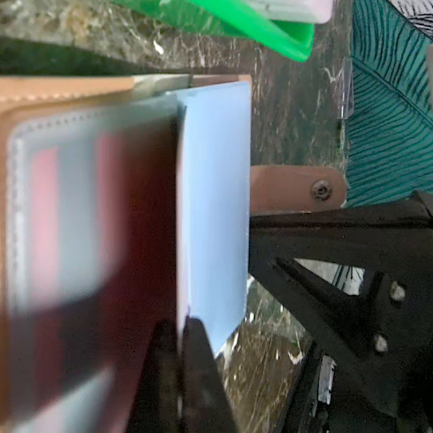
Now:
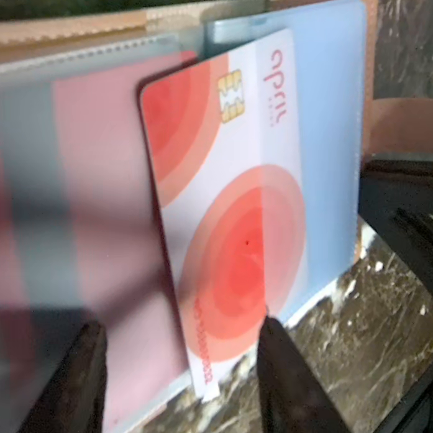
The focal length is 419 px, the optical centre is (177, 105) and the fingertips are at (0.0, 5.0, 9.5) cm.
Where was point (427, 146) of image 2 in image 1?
[286, 204]
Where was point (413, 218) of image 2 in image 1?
[286, 264]
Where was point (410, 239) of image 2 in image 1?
[286, 282]
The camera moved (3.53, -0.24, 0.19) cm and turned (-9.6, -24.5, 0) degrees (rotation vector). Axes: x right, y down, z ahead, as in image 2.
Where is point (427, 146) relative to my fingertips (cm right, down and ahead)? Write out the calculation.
Same point in image 1: (286, 204)
Lens distortion: small
Without the rotation = (286, 204) rotated by (9.6, 24.5, 0) degrees = (510, 146)
Disparity in x = 510 − 427 = 83 px
Pixels from centre = 510 − 177 = 333 px
Depth = (focal length × move right − pixels from centre × move ahead) / disparity = (419 × 3.53 − 333 × 0.19) / 83 = (1479.07 − 63.27) / 83 = 1415.8 / 83 = 17.1 cm
Right of the camera = (x − centre x) × depth / focal length = (427 − 177) × 17.1 / 419 = 10.2 cm
Down from the camera = (y − centre y) × depth / focal length = (146 − 105) × 17.1 / 419 = 1.7 cm
Offset = (right, down, depth) − fingertips = (10.2, 1.7, 17.1) − (0.0, 5.0, 9.5) = (10.2, -3.3, 7.6) cm
Would the fingertips close on that exact spot? no
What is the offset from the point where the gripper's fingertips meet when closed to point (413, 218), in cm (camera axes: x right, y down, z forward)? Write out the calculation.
Same point in image 1: (286, 264)
Lens distortion: small
Without the rotation = (286, 264) rotated by (9.6, 24.5, 0) degrees = (504, 214)
Disparity in x = 504 − 413 = 91 px
Pixels from centre = 504 − 177 = 327 px
Depth = (focal length × move right − pixels from centre × move ahead) / disparity = (419 × 3.53 − 327 × 0.19) / 91 = (1479.07 − 62.13) / 91 = 1416.94 / 91 = 15.6 cm
Right of the camera ≈ 8.8 cm
Down from the camera ≈ 4.0 cm
Offset = (right, down, depth) − fingertips = (8.8, 4.0, 15.6) − (0.0, 5.0, 9.5) = (8.8, -1.0, 6.1) cm
Would the fingertips close on that exact spot? no
